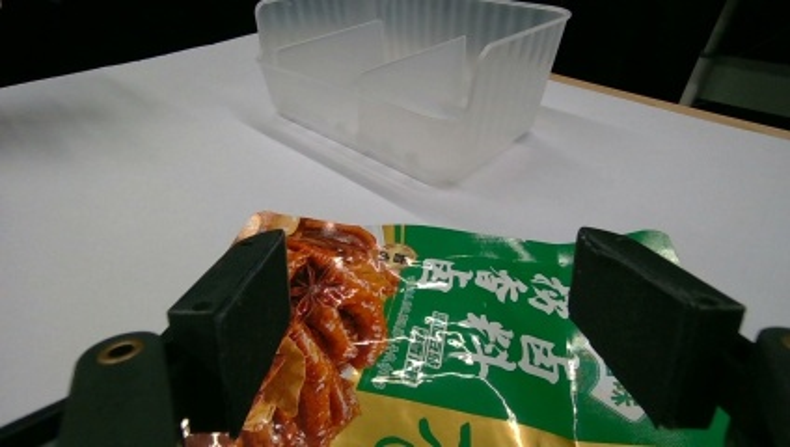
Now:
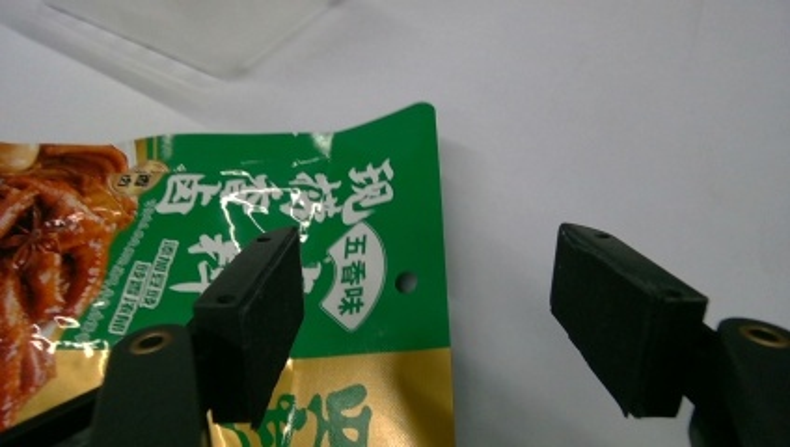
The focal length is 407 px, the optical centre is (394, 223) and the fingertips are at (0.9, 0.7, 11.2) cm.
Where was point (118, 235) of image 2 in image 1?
[387, 301]
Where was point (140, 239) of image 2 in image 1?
[410, 307]
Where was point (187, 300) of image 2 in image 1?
[467, 368]
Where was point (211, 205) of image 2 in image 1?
[468, 289]
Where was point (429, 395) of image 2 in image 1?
out of view
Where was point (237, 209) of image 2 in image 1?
[492, 296]
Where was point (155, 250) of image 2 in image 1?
[428, 319]
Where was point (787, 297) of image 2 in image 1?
out of view
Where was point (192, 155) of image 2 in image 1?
[436, 245]
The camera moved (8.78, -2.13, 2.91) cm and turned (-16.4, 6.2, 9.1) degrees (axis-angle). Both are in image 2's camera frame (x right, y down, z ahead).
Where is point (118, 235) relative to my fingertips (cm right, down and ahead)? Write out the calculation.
Match in image 1: (387, 301)
Lens distortion: small
With the camera's turn undone = (387, 301) rotated by (16.4, -6.2, -9.1) degrees = (346, 188)
Disparity in x = 346 - 118 = 228 px
Pixels from centre = 346 - 394 = -48 px
Depth = (focal length * move right - pixels from centre * move ahead) / disparity = (407 * 8.78 - (-48) * 2.91) / 228 = (3573.46 - (-139.68)) / 228 = 3713.14 / 228 = 16.3 cm
Right of the camera = (x - centre x) * depth / focal length = (118 - 394) * 16.3 / 407 = -11.1 cm
Down from the camera = (y - centre y) * depth / focal length = (235 - 223) * 16.3 / 407 = 0.5 cm
Offset = (right, down, depth) - fingertips = (-11.1, 0.5, 16.3) - (0.9, 0.7, 11.2) = (-12.0, -0.2, 5.1) cm
Between the fingers? no
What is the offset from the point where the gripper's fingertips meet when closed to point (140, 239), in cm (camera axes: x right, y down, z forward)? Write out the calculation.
Match in image 1: (410, 307)
Lens distortion: small
With the camera's turn undone = (410, 307) rotated by (16.4, -6.2, -9.1) degrees = (370, 190)
Disparity in x = 370 - 140 = 230 px
Pixels from centre = 370 - 394 = -24 px
Depth = (focal length * move right - pixels from centre * move ahead) / disparity = (407 * 8.78 - (-24) * 2.91) / 230 = (3573.46 - (-69.84)) / 230 = 3643.3 / 230 = 15.8 cm
Right of the camera = (x - centre x) * depth / focal length = (140 - 394) * 15.8 / 407 = -9.9 cm
Down from the camera = (y - centre y) * depth / focal length = (239 - 223) * 15.8 / 407 = 0.6 cm
Offset = (right, down, depth) - fingertips = (-9.9, 0.6, 15.8) - (0.9, 0.7, 11.2) = (-10.8, -0.1, 4.6) cm
Between the fingers? no
